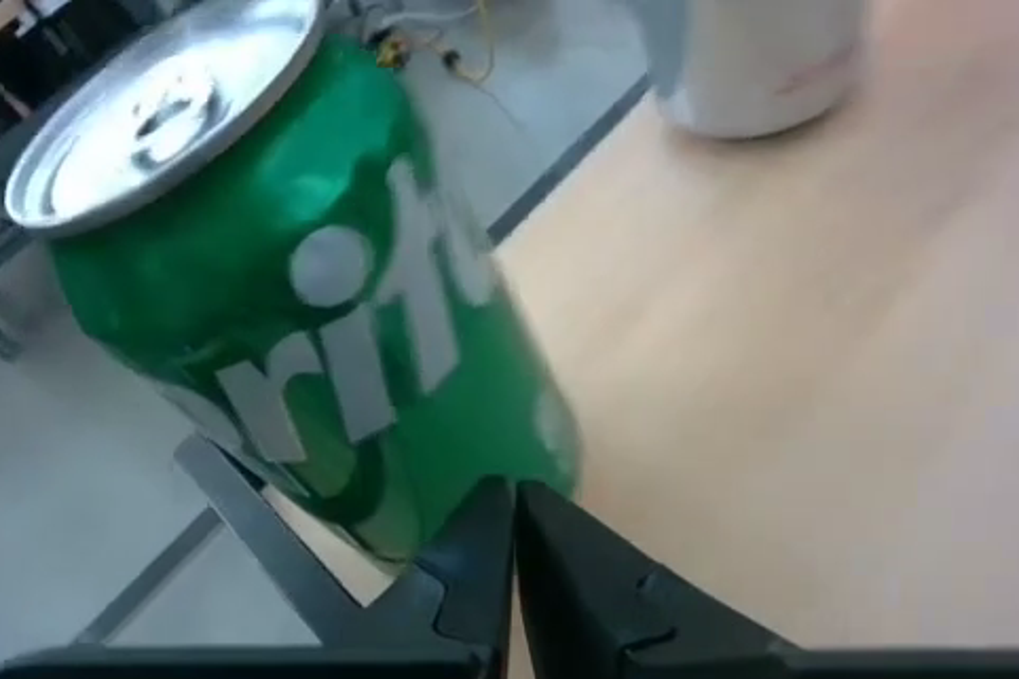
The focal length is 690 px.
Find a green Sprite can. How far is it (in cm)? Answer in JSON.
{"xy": [278, 267], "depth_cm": 9.3}
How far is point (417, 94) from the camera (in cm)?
241.3
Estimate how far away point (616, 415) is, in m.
0.181
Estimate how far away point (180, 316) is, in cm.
9.5
